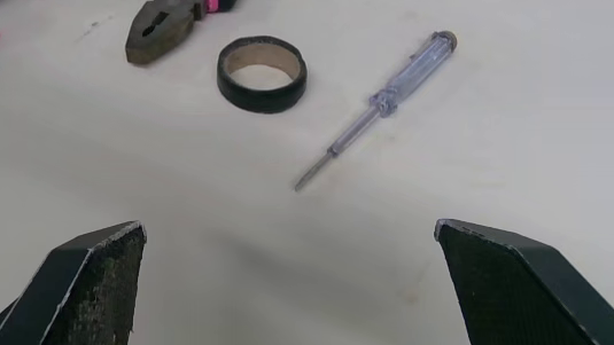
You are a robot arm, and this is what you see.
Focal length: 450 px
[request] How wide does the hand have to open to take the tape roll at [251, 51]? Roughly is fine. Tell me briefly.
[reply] Close to 41 mm.
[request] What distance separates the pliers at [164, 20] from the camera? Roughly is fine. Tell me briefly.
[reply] Roughly 226 mm from the viewpoint.
